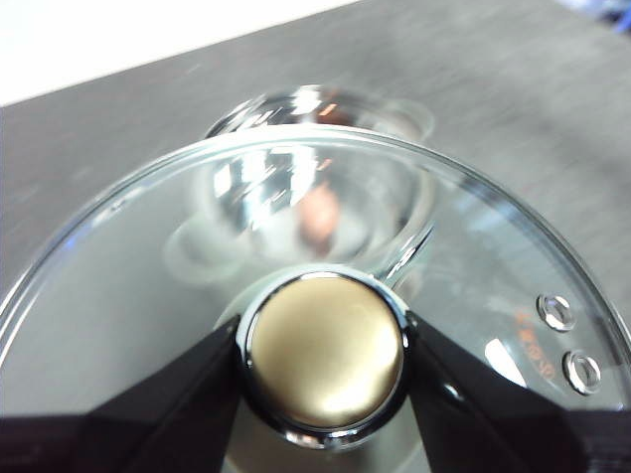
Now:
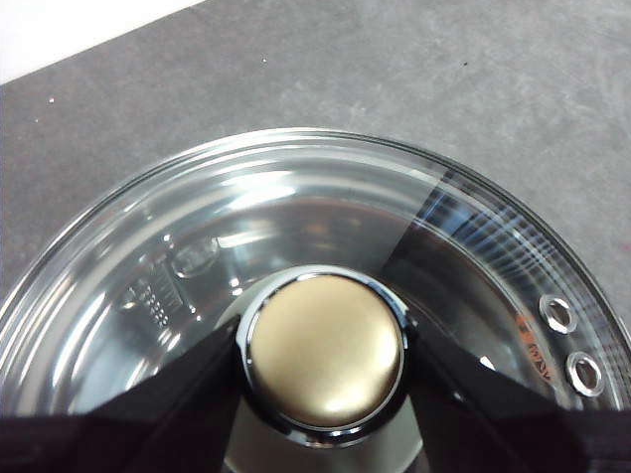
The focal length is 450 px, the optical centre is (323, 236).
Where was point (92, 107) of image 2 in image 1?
[227, 69]
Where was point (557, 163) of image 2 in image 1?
[512, 130]
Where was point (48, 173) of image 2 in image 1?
[200, 100]
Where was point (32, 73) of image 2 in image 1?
[193, 46]
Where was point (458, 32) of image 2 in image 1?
[469, 47]
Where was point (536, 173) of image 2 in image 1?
[495, 134]
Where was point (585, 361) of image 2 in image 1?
moved
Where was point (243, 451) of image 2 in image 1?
moved
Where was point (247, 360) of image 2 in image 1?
moved
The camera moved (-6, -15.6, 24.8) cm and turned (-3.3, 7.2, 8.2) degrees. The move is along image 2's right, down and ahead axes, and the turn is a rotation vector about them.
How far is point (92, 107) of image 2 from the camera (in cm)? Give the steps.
In image 1: (227, 69)
Lens distortion: small
Corrected for the turn = (227, 69) rotated by (3.3, -7.2, -8.2) degrees = (136, 52)
Disparity in y = 52 - 107 = -55 px
Pixels from centre = 52 - 236 = -184 px
Depth = (focal length * move down - pixels from centre * move ahead) / disparity = (450 * (-15.6) - (-184) * 24.8) / (-55) = (-7020 - (-4563.2)) / (-55) = -2456.8 / (-55) = 44.7 cm
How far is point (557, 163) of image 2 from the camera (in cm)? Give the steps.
In image 1: (512, 130)
Lens distortion: small
Corrected for the turn = (512, 130) rotated by (3.3, -7.2, -8.2) degrees = (433, 86)
Disparity in x = 433 - 557 = -124 px
Pixels from centre = 433 - 323 = 110 px
Depth = (focal length * move right - pixels from centre * move ahead) / disparity = (450 * (-6) - 110 * 24.8) / (-124) = (-2700 - 2728) / (-124) = -5428 / (-124) = 43.8 cm
